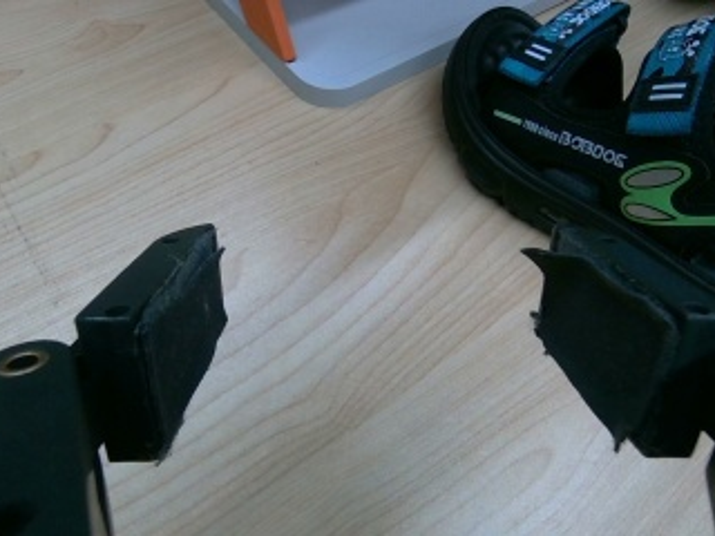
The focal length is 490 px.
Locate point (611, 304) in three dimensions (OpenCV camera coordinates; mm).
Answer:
(44, 6, 84)

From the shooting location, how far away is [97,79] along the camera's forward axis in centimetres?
24.4

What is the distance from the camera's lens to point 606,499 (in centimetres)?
17.0

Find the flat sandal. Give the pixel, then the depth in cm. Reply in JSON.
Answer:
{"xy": [649, 135], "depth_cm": 16.9}

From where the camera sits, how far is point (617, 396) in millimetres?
83

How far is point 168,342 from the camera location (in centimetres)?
7.9

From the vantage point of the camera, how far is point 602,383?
0.285 feet

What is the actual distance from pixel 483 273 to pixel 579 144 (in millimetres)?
64

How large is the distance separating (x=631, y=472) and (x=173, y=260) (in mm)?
176

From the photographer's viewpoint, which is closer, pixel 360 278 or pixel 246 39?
pixel 360 278

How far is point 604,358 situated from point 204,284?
7.6 centimetres

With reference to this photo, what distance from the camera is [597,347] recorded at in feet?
0.287

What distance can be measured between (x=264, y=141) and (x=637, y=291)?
191 mm

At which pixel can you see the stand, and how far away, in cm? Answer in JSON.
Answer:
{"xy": [347, 43], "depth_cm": 26.4}

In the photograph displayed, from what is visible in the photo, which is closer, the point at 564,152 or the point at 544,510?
the point at 544,510

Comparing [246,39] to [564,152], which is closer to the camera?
[564,152]

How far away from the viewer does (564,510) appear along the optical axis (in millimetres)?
167

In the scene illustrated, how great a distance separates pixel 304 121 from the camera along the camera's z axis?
24.4 centimetres

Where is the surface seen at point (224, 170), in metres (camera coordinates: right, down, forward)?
(-0.061, -0.045, 0.224)
